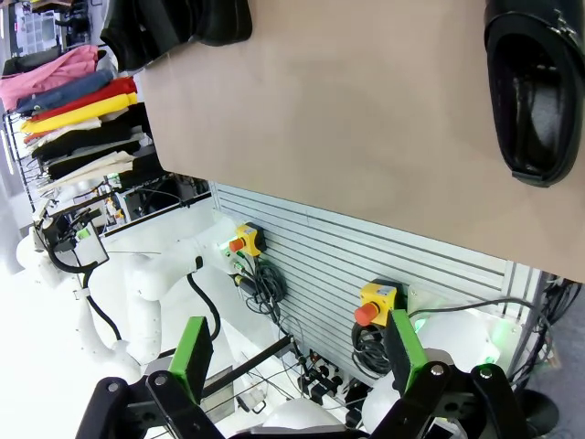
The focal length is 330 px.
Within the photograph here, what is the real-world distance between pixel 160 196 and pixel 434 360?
3.59m

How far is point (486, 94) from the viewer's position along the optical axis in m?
0.27

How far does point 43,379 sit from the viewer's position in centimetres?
95.6

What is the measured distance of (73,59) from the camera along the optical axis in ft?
4.90

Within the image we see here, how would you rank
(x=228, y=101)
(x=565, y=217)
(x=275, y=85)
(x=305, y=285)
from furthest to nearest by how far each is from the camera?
(x=305, y=285) > (x=228, y=101) > (x=275, y=85) > (x=565, y=217)

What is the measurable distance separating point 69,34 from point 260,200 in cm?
538.2

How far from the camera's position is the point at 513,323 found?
17.95 inches

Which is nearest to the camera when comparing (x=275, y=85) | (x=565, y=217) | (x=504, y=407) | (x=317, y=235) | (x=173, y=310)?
(x=504, y=407)

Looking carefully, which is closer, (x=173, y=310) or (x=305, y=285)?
(x=305, y=285)

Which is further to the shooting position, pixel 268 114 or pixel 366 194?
pixel 268 114

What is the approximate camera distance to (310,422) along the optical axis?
395 mm

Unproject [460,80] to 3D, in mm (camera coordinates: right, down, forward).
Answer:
(171, -147, 287)

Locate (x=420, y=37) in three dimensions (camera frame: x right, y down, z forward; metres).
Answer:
(0.136, -0.200, 0.298)

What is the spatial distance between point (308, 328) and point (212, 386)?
39.9 centimetres

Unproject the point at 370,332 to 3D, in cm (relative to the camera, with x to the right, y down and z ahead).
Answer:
(18.4, 25.3, 74.5)

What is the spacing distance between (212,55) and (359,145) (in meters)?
0.39

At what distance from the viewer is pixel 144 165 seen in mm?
2229

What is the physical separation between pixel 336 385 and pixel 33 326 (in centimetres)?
113.9

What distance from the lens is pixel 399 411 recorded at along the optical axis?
0.08m

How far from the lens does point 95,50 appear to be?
63.40 inches

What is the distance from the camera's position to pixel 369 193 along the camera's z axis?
17.62 inches

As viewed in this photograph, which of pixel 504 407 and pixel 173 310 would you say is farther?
pixel 173 310

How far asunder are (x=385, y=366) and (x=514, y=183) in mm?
597
